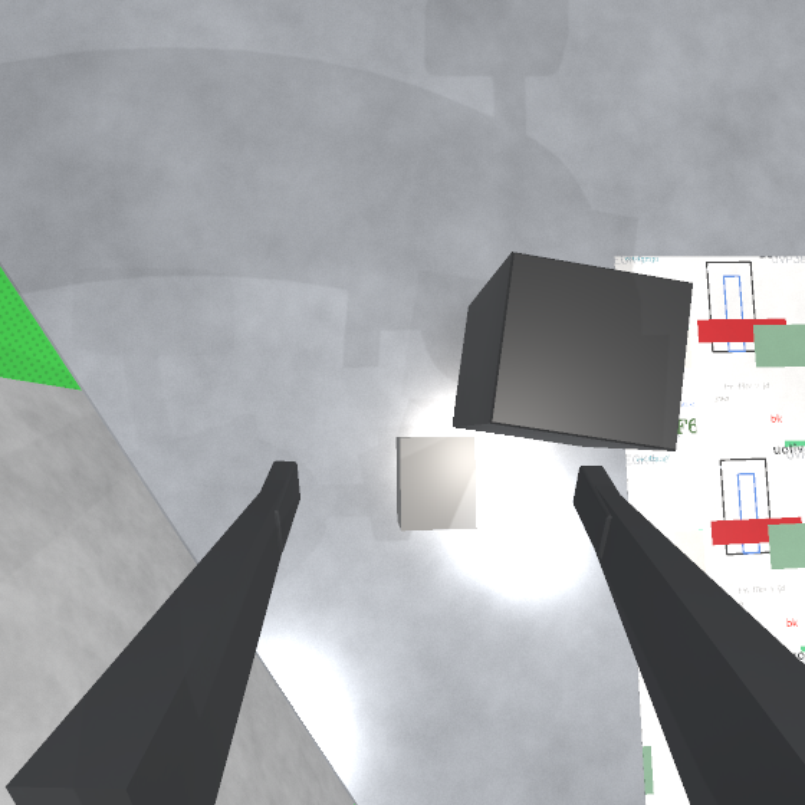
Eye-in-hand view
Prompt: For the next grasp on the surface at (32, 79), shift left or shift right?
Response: Left

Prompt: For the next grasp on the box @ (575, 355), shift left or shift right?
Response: Right

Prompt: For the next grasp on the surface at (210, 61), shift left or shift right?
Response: Left

